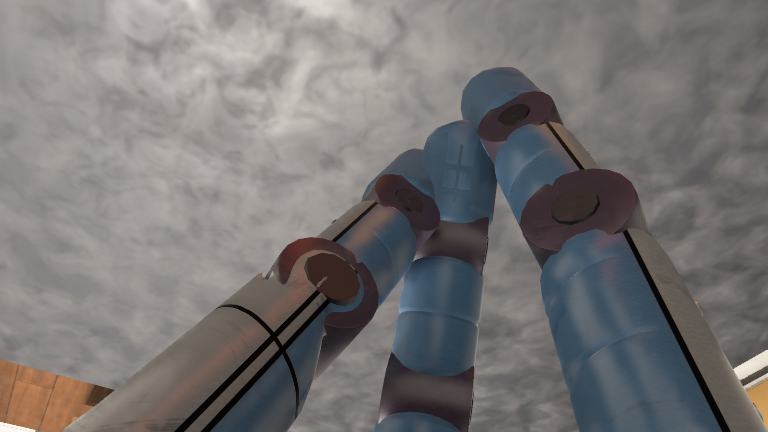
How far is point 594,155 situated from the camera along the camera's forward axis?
0.507m

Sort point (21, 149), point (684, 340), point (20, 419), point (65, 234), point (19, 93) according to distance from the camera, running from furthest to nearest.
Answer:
point (20, 419), point (65, 234), point (21, 149), point (19, 93), point (684, 340)

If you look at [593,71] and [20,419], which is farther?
[20,419]

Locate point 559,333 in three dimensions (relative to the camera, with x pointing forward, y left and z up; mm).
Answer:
(73, -23, -16)

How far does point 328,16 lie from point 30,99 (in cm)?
27.0

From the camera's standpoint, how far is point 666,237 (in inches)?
22.69

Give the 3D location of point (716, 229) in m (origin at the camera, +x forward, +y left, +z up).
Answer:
(0.569, -0.347, -0.014)

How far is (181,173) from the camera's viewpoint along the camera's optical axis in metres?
0.519

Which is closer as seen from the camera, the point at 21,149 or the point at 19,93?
the point at 19,93

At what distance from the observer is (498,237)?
1.888 ft

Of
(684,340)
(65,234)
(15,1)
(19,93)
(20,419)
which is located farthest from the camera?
(20,419)

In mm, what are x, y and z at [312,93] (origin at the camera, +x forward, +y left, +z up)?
(464, 61, 104)

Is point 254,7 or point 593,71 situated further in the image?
point 593,71

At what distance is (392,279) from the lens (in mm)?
99

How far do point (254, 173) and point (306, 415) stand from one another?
449 mm

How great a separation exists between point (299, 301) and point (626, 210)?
0.048m

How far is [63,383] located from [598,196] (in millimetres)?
2348

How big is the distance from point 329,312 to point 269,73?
40.4cm

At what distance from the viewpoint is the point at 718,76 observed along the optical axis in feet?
1.493

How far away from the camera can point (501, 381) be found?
0.756 metres

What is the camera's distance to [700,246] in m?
0.585

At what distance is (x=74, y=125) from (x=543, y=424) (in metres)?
0.743

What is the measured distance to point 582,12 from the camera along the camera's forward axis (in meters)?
0.419
